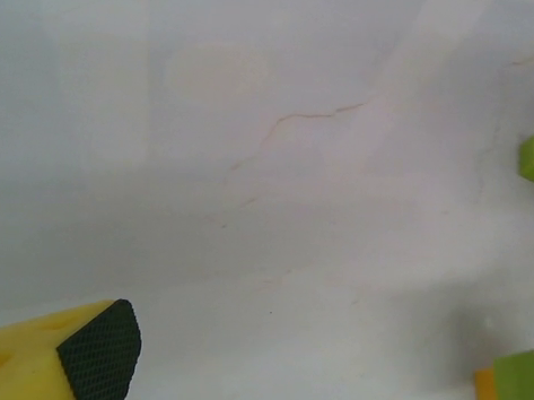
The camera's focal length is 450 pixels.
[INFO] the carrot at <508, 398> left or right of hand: right
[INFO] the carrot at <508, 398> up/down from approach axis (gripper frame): 117 mm down
